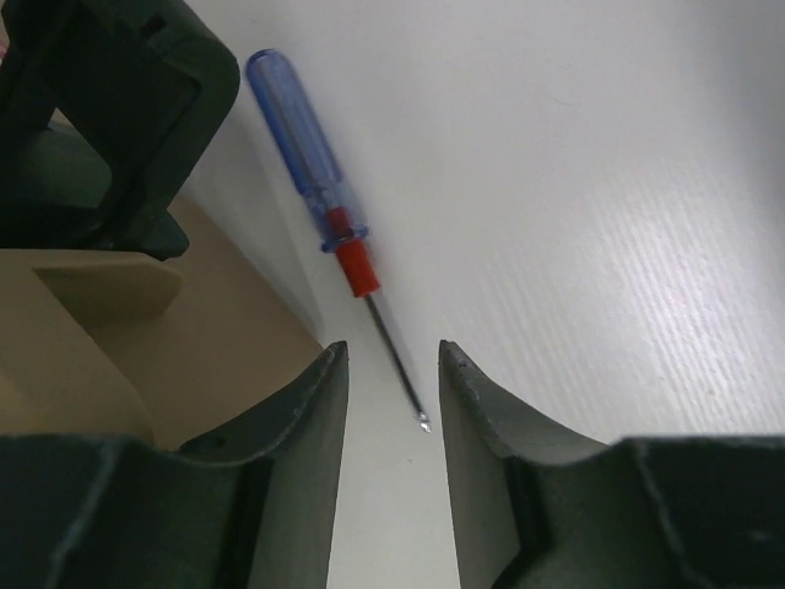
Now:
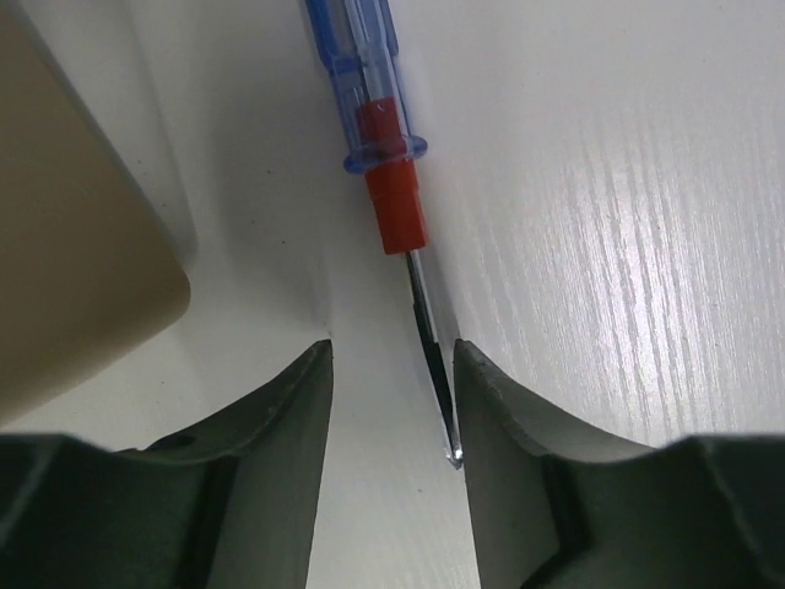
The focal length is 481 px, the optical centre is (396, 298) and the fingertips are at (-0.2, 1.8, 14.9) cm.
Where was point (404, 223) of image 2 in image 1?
[361, 277]
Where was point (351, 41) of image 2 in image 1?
[312, 177]
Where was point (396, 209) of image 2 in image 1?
[355, 270]
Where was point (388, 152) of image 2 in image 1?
[344, 237]
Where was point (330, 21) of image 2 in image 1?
[298, 168]
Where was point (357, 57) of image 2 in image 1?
[318, 186]
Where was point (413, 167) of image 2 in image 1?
[362, 243]
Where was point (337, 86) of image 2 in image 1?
[309, 204]
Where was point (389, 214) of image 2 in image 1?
[351, 273]
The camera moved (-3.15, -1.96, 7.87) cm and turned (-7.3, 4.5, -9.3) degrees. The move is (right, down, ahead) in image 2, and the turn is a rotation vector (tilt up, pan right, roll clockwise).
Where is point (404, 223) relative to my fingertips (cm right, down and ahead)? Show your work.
Match in image 1: (361, 277)
Lens distortion: small
Corrected for the turn = (361, 277) rotated by (7.3, -4.5, 9.3) degrees = (331, 206)
Shift in x = 331 - 404 = -73 px
Pixels from centre = 331 - 396 = -65 px
Depth = (focal length * move right - pixels from centre * move ahead) / shift = (481 * (-3.15) - (-65) * 7.87) / (-73) = (-1515.15 - (-511.55)) / (-73) = -1003.6 / (-73) = 13.7 cm
Right of the camera = (x - centre x) * depth / focal length = (404 - 396) * 13.7 / 481 = 0.2 cm
Down from the camera = (y - centre y) * depth / focal length = (223 - 298) * 13.7 / 481 = -2.1 cm
Offset = (right, down, depth) - fingertips = (0.2, -2.1, 13.7) - (-0.2, 1.8, 14.9) = (0.4, -3.9, -1.2) cm
Between the fingers? no
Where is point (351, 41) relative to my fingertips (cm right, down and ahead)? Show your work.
Match in image 1: (312, 177)
Lens distortion: small
Corrected for the turn = (312, 177) rotated by (7.3, -4.5, 9.3) degrees = (295, 91)
Shift in x = 295 - 351 = -56 px
Pixels from centre = 295 - 396 = -101 px
Depth = (focal length * move right - pixels from centre * move ahead) / shift = (481 * (-3.15) - (-101) * 7.87) / (-56) = (-1515.15 - (-794.87)) / (-56) = -720.28 / (-56) = 12.9 cm
Right of the camera = (x - centre x) * depth / focal length = (351 - 396) * 12.9 / 481 = -1.2 cm
Down from the camera = (y - centre y) * depth / focal length = (41 - 298) * 12.9 / 481 = -6.9 cm
Offset = (right, down, depth) - fingertips = (-1.2, -6.9, 12.9) - (-0.2, 1.8, 14.9) = (-1.0, -8.7, -2.0) cm
Between the fingers? no
